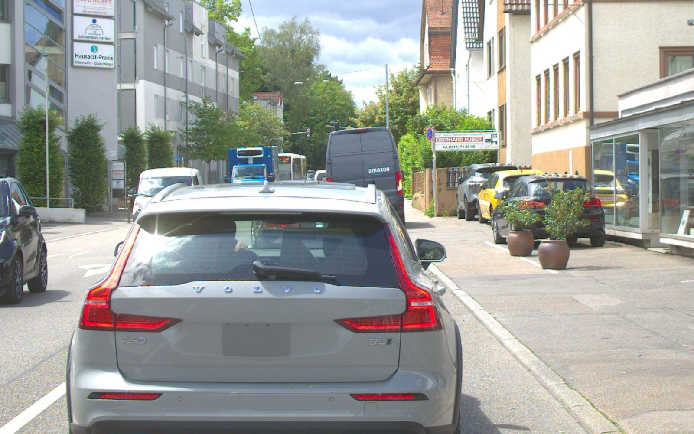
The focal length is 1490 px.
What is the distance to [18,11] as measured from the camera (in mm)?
60098

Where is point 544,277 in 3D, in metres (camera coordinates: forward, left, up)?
(21.60, -2.87, -0.87)

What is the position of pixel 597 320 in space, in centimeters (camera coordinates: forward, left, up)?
(1527, -257, -105)

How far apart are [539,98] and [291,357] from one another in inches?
1865

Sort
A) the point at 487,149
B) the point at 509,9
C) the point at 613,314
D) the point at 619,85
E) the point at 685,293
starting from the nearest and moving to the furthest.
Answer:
the point at 613,314
the point at 685,293
the point at 619,85
the point at 487,149
the point at 509,9

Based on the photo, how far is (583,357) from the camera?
12.3 meters

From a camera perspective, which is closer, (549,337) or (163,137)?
(549,337)

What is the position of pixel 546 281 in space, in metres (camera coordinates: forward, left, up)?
(20.88, -2.81, -0.90)

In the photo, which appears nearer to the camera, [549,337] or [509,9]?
[549,337]

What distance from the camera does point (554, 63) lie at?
4519 centimetres

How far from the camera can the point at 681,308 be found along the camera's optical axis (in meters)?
16.5

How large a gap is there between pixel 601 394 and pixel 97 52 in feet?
175

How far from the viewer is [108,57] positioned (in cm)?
6184

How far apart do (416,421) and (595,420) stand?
10.6ft

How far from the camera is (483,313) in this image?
16.6 m

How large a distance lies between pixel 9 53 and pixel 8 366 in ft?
130

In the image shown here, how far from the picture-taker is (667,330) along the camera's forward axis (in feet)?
46.6

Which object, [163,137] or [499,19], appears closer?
[499,19]

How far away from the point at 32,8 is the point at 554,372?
168ft

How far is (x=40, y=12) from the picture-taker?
198 ft

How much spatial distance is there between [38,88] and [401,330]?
55.5m

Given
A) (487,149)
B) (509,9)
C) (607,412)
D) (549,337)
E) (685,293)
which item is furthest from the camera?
(509,9)

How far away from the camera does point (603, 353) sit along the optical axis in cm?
1253
